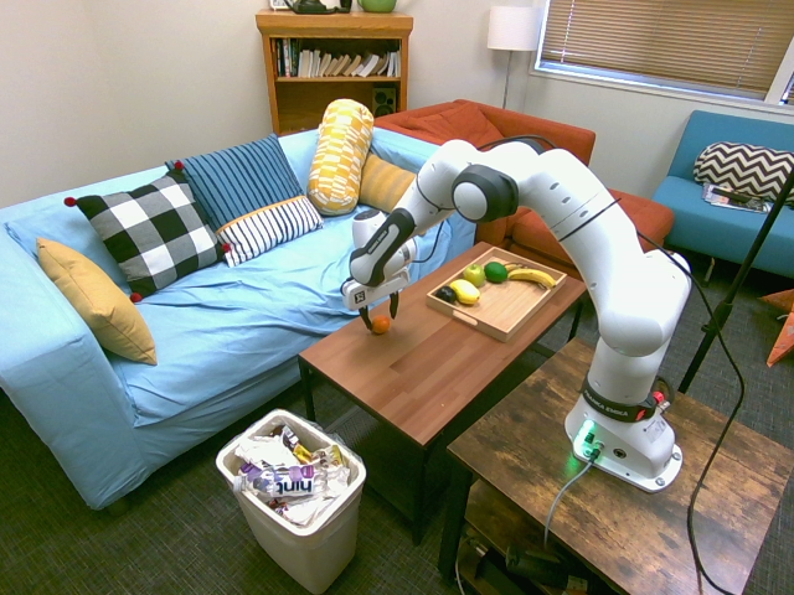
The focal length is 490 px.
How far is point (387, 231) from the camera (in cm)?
105.6
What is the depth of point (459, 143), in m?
0.93
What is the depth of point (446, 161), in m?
0.94
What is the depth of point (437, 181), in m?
0.96
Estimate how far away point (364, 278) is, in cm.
114.8
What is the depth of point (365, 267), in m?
1.13
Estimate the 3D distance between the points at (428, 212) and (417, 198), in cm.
3.6
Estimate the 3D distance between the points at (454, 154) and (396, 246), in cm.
23.6
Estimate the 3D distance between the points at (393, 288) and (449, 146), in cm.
51.7
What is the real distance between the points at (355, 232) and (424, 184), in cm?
29.0
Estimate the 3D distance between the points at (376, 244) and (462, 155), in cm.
28.1
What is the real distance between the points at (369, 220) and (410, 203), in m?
0.21
